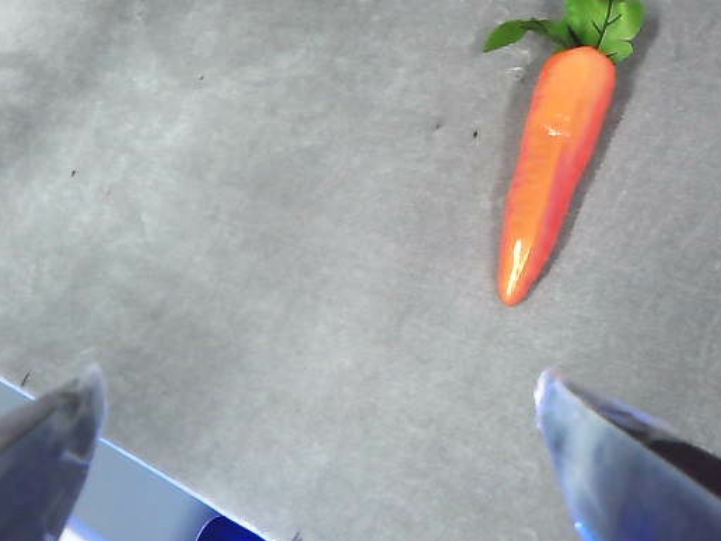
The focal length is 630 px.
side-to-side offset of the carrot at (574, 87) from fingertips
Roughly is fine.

right by 13 centimeters

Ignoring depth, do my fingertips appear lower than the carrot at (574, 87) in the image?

yes

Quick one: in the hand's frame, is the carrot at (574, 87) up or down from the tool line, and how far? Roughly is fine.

up by 4 centimeters

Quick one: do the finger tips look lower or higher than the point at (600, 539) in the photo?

higher

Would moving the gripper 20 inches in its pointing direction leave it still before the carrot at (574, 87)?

no

